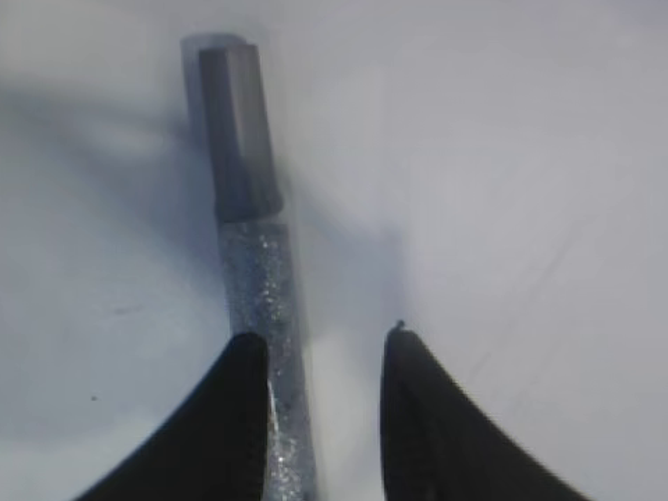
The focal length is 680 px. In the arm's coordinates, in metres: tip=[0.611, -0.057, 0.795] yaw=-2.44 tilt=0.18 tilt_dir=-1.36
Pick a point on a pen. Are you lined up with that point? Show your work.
Pen: pixel (247, 266)
Spot straight below the gripper: (314, 321)
Offset right in the picture ≈ -0.014 m
Offset up in the picture ≈ 0.014 m
Picture right, in the arm's axes = (cos(yaw), sin(yaw)) = (cos(-2.44), sin(-2.44)) = (-0.764, -0.645)
Picture up, in the arm's axes = (-sin(yaw), cos(yaw)) = (0.645, -0.764)
Move = offset right × picture right + offset up × picture up = -0.014 × (-0.764, -0.645) + 0.014 × (0.645, -0.764) = (0.020, -0.002) m
New position = tip + move = (0.611, -0.057) + (0.020, -0.002) = (0.631, -0.059) m
Distance to move = √(0.020² + (-0.002)²) = 0.02010 m
Lined up (within 0.02 m)? 0.02010 ≥ 0.02, so no
